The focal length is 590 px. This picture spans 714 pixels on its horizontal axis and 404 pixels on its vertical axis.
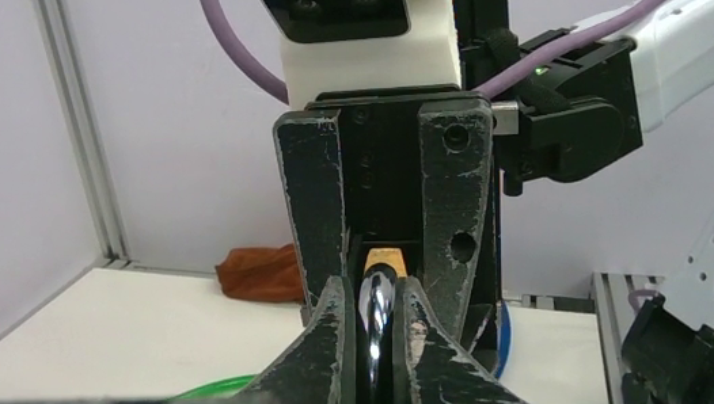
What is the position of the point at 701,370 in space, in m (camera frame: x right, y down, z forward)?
(0.245, 0.120, 0.399)

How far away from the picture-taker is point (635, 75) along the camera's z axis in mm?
280

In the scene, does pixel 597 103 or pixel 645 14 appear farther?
pixel 645 14

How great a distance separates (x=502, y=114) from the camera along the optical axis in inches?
7.25

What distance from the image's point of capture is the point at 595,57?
27.3 cm

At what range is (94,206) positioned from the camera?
36.03 inches

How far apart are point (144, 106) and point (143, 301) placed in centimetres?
27.4

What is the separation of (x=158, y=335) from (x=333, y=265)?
58.5cm

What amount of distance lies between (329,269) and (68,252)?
81.6cm

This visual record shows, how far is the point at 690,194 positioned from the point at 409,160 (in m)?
0.641

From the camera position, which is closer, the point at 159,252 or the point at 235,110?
the point at 235,110

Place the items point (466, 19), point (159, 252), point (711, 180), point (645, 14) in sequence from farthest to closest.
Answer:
point (159, 252) > point (711, 180) > point (645, 14) > point (466, 19)

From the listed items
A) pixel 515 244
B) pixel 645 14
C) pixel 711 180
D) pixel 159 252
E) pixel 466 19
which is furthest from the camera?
pixel 159 252

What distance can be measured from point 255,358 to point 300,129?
0.519m

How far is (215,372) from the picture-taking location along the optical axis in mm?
630

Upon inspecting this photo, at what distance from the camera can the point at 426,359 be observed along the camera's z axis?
0.295 feet

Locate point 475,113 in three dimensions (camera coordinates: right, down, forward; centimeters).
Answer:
(3.4, -2.5, 16.6)

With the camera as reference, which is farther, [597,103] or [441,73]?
[597,103]

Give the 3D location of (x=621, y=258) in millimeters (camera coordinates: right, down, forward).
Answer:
(347, 74, 750)

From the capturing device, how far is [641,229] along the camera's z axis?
72.8 centimetres

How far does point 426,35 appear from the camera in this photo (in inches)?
7.14

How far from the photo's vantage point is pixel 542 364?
609 millimetres

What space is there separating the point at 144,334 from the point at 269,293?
0.500 ft
